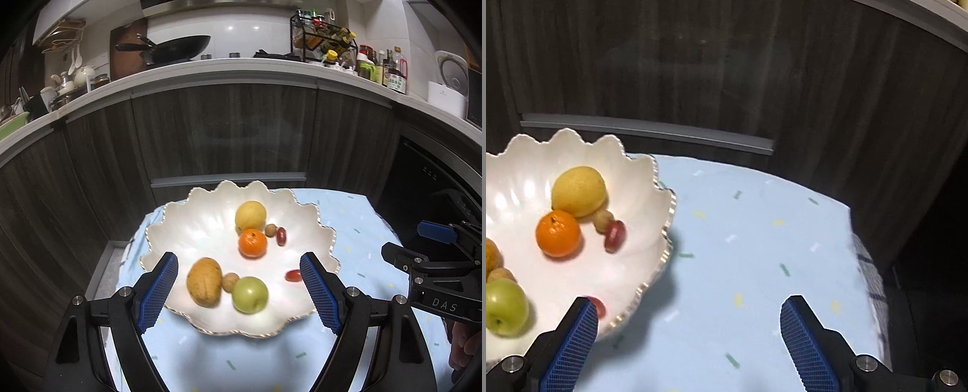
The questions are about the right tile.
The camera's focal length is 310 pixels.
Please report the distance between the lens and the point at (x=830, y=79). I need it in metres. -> 0.519 m
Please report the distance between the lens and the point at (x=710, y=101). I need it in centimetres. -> 57.4 cm
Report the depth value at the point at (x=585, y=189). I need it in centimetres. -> 29.5 cm
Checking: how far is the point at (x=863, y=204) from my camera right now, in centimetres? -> 69.1 cm
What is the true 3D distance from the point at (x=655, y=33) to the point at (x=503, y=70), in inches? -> 14.5 in
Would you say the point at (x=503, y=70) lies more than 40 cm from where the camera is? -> Yes
